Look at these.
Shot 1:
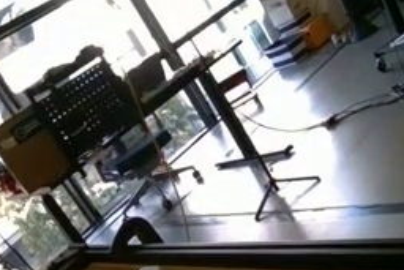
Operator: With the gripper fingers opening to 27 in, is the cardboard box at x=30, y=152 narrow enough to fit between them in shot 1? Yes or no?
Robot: Yes.
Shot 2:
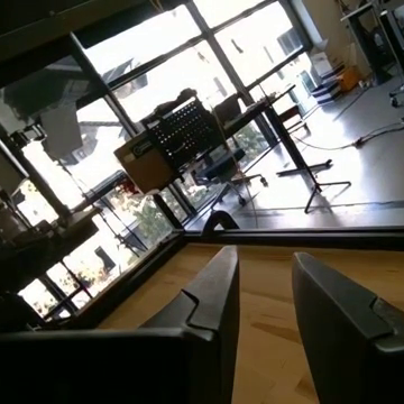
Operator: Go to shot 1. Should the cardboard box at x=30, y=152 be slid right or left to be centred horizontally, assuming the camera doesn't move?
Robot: Right.
